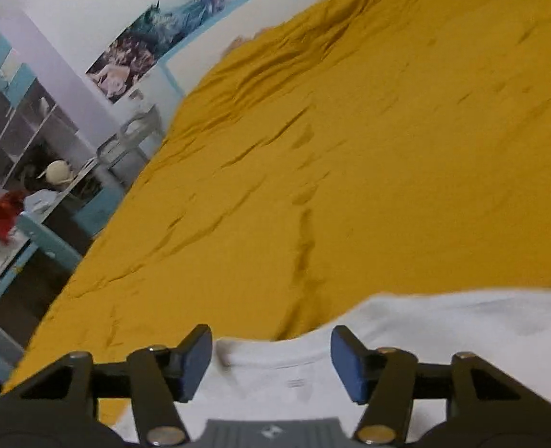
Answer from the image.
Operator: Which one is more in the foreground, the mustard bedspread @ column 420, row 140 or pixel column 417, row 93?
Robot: The mustard bedspread @ column 420, row 140
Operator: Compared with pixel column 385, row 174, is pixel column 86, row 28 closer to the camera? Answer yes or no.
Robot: No
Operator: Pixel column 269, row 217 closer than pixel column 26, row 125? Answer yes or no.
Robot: Yes
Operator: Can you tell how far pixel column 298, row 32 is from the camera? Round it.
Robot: 129 centimeters
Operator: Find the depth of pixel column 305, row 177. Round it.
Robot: 55 centimeters
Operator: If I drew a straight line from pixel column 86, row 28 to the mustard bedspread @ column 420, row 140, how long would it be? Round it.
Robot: 219 centimeters
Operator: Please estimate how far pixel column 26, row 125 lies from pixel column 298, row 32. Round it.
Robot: 191 centimeters
